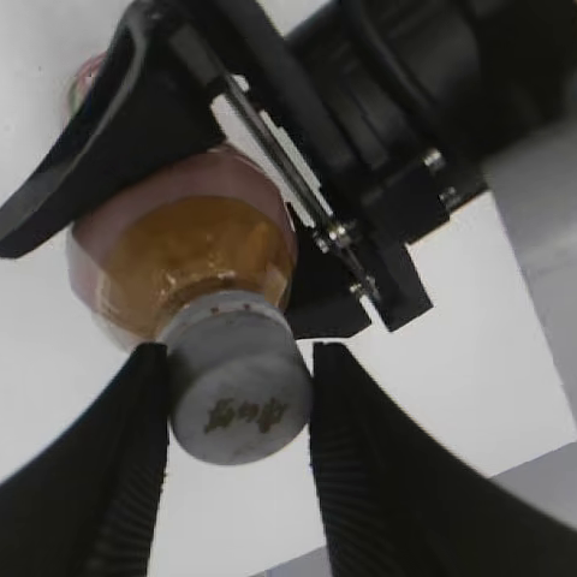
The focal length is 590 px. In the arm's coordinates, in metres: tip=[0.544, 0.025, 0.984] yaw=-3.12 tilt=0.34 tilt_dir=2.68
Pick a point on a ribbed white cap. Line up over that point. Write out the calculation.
Ribbed white cap: pixel (238, 388)
Spot straight below the gripper: (242, 390)
Error right in the picture ≈ -0.005 m
Error up in the picture ≈ 0.012 m
Picture right, in the arm's axes = (cos(yaw), sin(yaw)) = (cos(-3.12), sin(-3.12)) = (-1.000, -0.022)
Picture up, in the arm's axes = (-sin(yaw), cos(yaw)) = (0.022, -1.000)
Move = error right × picture right + error up × picture up = -0.005 × (-1.000, -0.022) + 0.012 × (0.022, -1.000) = (0.005, -0.012) m
Goal = tip + move = (0.544, 0.025) + (0.005, -0.012) = (0.549, 0.013) m
Length of the move = √(0.005² + (-0.012)²) = 0.013 m
Lined up to begin with (within 0.02 m)? 0.013 < 0.02, so yes
